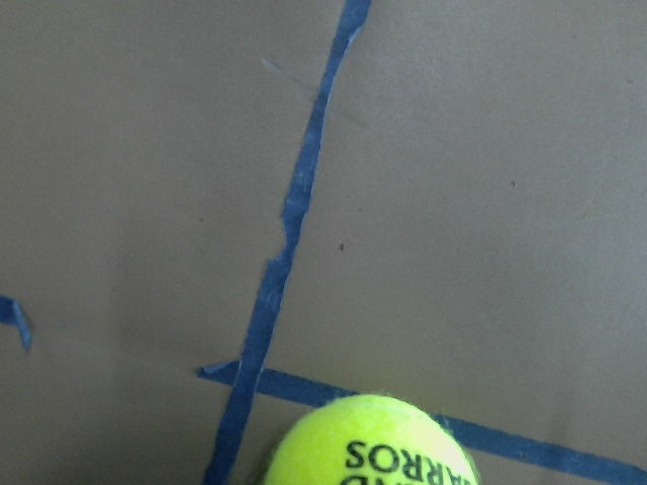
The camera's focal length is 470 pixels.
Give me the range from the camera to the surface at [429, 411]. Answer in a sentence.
The camera depth at the surface at [429, 411] is 18.4 centimeters.

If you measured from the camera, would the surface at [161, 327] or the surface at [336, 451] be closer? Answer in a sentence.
Between the surface at [336, 451] and the surface at [161, 327], the nearer to the camera turns out to be the surface at [336, 451].

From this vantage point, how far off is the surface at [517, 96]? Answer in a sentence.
The distance from the camera to the surface at [517, 96] is 19.0 centimeters.

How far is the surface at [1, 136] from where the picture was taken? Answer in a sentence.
From the viewpoint of this photo, the surface at [1, 136] is 17.7 centimeters away.

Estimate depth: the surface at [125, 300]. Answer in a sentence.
The surface at [125, 300] lies at roughly 17.8 centimeters from the camera.

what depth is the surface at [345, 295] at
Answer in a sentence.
Looking through the camera, the surface at [345, 295] is about 18.3 centimeters away.

